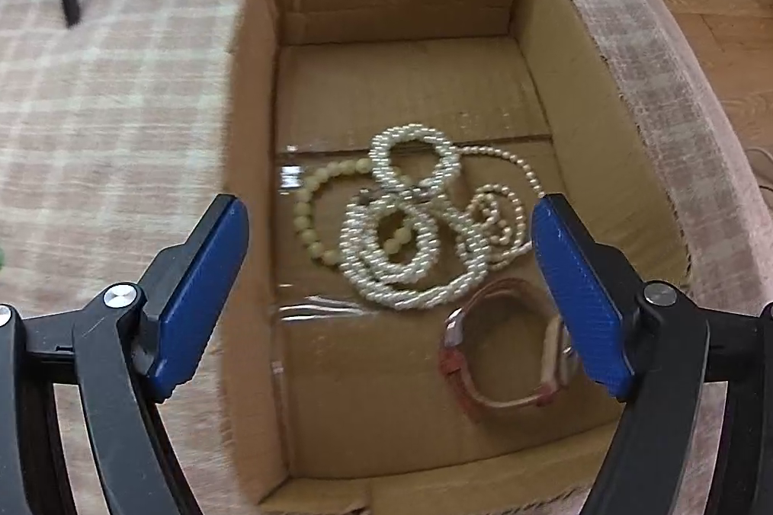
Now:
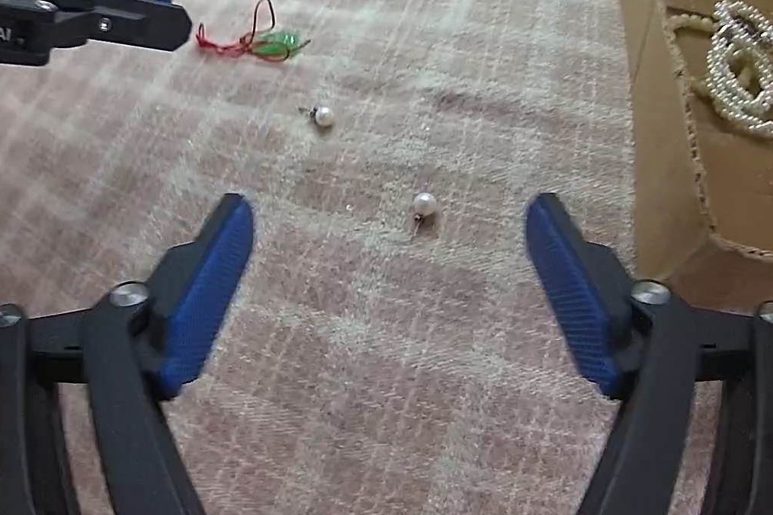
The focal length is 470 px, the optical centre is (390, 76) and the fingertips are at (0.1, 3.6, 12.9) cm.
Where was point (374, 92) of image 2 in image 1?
[56, 305]
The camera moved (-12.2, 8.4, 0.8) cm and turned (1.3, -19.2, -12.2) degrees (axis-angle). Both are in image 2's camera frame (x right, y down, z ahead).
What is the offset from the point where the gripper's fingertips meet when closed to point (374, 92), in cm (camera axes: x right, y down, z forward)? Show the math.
Same point in image 1: (56, 305)
Lens distortion: too large to triangulate
Estimated depth ≈ 21.7 cm
Right of the camera = (x − centre x) × depth ÷ focal length = (374 − 390) × 21.7 ÷ 470 = -0.7 cm
Down from the camera = (y − centre y) × depth ÷ focal length = (92 − 76) × 21.7 ÷ 470 = 0.7 cm
From the fingertips = (right, down, depth) − fingertips = (-0.7, 0.7, 21.7) − (0.1, 3.6, 12.9) = (-0.8, -2.9, 8.8) cm
Between the fingers? no
